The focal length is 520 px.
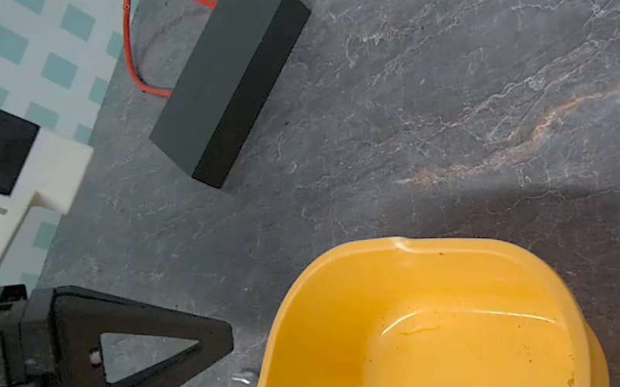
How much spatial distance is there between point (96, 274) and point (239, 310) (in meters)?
0.241

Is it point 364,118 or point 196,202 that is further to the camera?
point 196,202

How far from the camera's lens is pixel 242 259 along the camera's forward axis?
43.2 cm

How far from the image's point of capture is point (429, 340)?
276 millimetres

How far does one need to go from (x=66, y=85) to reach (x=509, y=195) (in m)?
0.640

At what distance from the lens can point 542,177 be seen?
0.858 ft

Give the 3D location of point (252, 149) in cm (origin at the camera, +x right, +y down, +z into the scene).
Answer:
(-4.0, -3.2, 47.5)

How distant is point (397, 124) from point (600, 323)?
0.191 m

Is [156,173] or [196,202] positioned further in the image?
[156,173]

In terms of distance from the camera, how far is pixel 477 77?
320 millimetres

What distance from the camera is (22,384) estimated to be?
26.1 centimetres

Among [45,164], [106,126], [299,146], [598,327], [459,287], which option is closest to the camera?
[598,327]

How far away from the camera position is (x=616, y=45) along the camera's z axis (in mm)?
255

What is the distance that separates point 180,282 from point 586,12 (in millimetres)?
370

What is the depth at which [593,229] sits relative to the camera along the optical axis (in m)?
0.230

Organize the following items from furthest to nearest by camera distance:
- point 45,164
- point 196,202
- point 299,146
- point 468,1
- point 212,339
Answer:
1. point 196,202
2. point 299,146
3. point 468,1
4. point 212,339
5. point 45,164

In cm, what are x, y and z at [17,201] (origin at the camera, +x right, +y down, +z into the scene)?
(-11.5, 0.6, 26.8)

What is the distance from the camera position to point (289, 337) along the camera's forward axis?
0.283 meters

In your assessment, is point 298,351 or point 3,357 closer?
point 3,357

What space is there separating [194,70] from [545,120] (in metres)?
0.343

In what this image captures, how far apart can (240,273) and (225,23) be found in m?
0.213

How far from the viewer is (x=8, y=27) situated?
74.7cm

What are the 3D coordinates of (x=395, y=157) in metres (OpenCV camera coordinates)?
(0.058, -0.022, 0.349)
